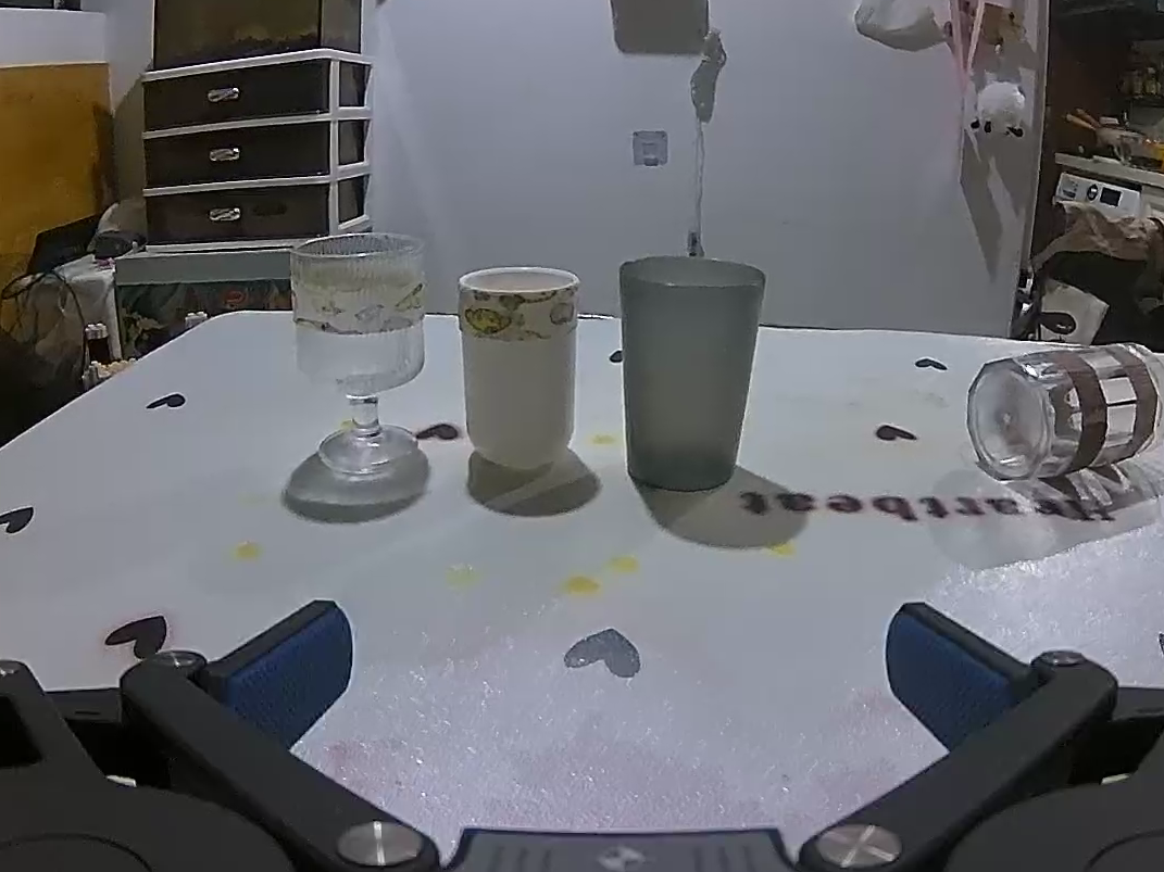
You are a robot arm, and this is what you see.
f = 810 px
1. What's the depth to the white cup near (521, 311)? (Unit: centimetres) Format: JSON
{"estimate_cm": 39.4}
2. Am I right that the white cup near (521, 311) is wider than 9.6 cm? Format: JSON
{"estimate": false}
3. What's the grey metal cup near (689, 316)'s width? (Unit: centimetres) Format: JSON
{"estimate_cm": 6.3}
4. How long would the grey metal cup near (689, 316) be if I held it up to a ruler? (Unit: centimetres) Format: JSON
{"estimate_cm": 12.4}
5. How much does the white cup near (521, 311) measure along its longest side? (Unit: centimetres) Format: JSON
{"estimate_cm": 10.9}
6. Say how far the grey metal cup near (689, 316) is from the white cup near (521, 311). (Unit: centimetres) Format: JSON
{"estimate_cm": 8.2}
